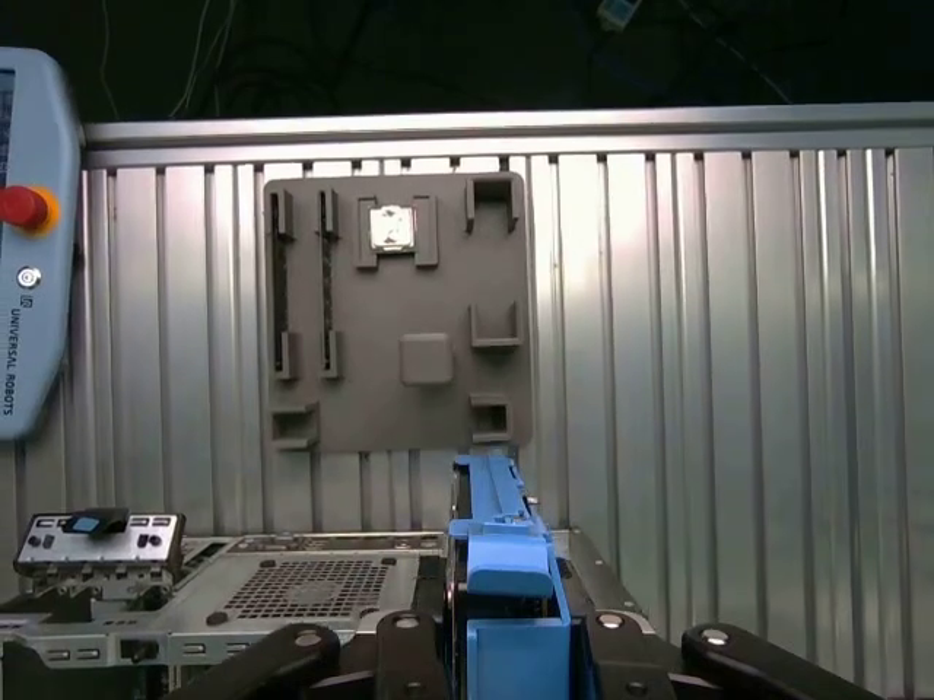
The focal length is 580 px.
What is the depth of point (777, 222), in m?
0.473
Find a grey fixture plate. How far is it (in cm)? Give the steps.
Pixel: (396, 312)
Edges: (392, 175), (398, 450)
Apparent size = sqrt((398 - 392)^2 + (450 - 175)^2) = 275 px
Real size ≈ 21.9 cm
Distance = focal length * real size / apparent size = 580 * 21.9 / 275 = 46.2 cm
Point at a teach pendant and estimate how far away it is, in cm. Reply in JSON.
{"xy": [31, 232], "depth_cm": 42.8}
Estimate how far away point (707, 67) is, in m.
1.325
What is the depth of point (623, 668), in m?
0.097
